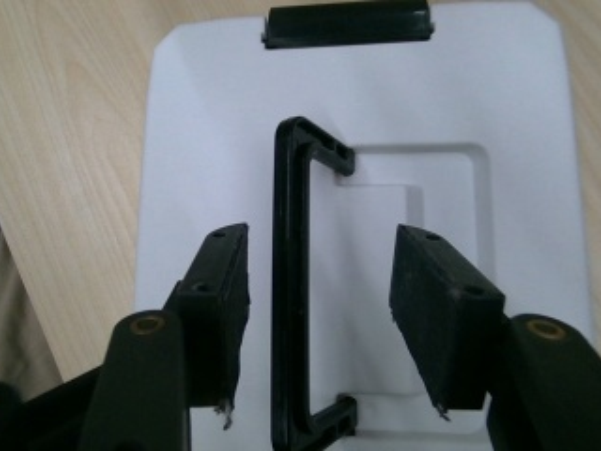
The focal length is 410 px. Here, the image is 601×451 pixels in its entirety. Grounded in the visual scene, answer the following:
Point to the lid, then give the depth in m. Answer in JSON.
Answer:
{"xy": [194, 141], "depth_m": 0.168}

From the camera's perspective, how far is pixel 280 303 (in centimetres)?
9.4

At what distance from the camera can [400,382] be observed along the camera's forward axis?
6.03 inches

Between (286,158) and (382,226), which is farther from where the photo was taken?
(382,226)

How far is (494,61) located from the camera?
0.164 metres

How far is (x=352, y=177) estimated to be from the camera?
165 millimetres

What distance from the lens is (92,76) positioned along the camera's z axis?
0.207 meters

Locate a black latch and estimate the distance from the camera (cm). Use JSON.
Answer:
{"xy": [346, 23], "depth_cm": 16.8}

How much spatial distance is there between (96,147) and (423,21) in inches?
6.42

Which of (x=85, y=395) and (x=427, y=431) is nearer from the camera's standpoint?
(x=85, y=395)

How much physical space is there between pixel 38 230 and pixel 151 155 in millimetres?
82

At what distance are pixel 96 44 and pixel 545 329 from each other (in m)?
0.233

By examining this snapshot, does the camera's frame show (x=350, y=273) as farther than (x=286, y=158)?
Yes

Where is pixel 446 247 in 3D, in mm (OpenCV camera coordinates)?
(31, 5, 89)

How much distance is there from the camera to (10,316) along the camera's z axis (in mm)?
278

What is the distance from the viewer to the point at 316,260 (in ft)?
0.526

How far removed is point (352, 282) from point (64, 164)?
0.157 m

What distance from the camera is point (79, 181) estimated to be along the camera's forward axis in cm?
20.1

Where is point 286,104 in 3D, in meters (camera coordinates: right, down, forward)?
(-0.006, -0.050, 0.168)
